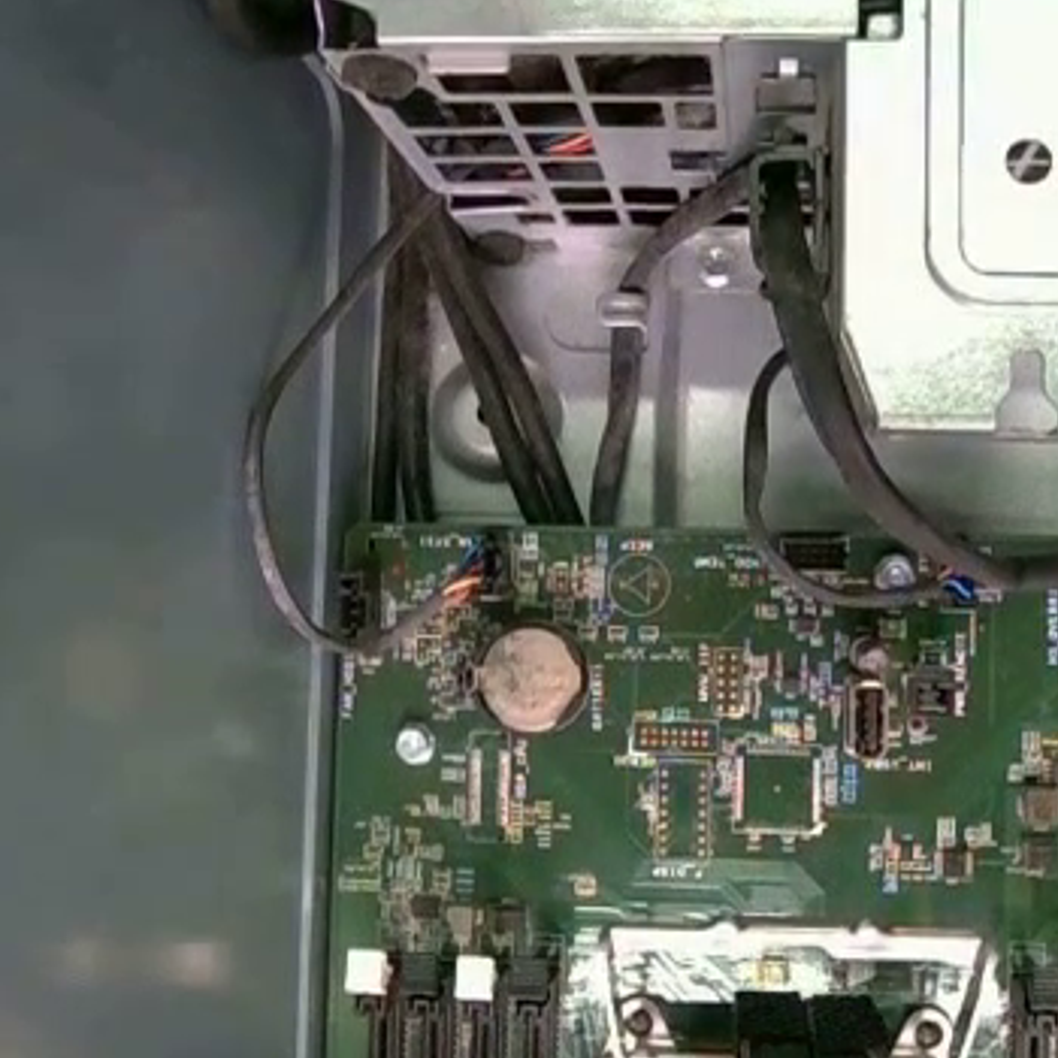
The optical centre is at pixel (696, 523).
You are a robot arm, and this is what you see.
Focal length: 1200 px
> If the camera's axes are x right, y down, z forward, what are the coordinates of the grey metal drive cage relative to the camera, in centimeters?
(4.4, -5.3, 15.6)
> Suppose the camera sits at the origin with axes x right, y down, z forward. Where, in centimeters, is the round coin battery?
(-3.3, 2.9, 23.2)
